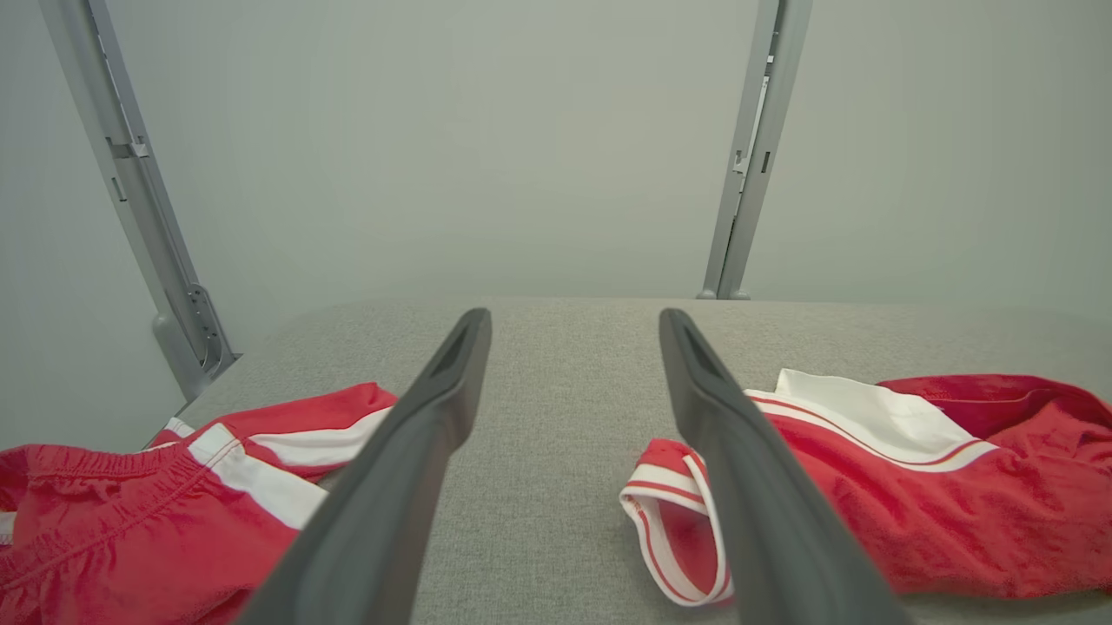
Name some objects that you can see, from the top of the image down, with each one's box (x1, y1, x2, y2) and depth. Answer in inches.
- red and white shirt: [619, 370, 1112, 606]; 8.3 in
- red shorts: [0, 384, 395, 623]; 7.7 in

